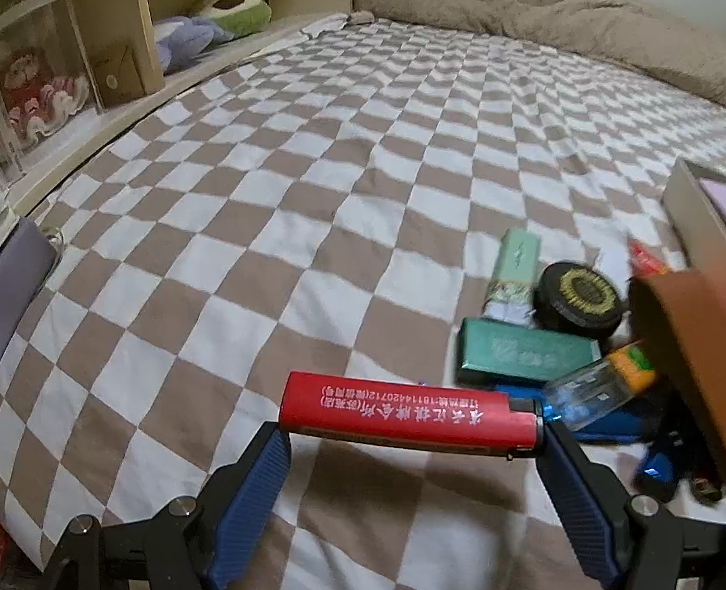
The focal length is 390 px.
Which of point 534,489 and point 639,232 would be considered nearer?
point 534,489

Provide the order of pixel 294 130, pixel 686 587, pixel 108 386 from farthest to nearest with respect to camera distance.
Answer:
pixel 294 130
pixel 108 386
pixel 686 587

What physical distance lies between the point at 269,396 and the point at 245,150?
22.8 centimetres

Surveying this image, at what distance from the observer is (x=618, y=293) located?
0.560 feet

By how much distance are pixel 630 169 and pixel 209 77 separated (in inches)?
22.06

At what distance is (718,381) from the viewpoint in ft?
0.361

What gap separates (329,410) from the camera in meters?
0.104

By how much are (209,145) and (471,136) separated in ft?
0.792

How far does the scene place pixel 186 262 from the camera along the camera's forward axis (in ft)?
0.673

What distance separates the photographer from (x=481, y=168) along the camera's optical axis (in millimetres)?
290

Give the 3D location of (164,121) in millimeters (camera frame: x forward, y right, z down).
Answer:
(364, -225, -195)

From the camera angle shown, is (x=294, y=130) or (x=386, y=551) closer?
(x=386, y=551)

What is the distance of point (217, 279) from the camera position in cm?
19.4

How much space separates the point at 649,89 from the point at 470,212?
0.706m

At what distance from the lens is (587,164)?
12.40 inches

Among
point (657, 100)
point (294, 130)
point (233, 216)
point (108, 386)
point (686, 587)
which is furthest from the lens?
point (657, 100)

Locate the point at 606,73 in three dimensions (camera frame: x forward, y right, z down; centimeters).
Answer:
(59.4, 48.1, -47.9)

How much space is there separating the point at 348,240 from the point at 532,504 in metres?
0.159

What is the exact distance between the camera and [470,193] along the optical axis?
0.850 feet

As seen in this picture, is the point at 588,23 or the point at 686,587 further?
the point at 588,23

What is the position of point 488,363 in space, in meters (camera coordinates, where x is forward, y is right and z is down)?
(0.149, 0.050, 0.028)

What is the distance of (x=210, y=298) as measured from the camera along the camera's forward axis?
186mm

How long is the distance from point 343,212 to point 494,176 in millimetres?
131
